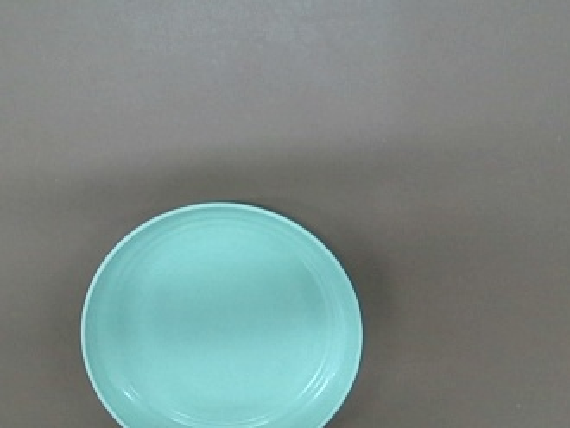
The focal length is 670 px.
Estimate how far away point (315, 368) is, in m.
0.488
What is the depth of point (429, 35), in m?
0.449
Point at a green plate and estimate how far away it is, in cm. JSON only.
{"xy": [221, 318], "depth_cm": 48.6}
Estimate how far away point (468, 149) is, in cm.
46.4
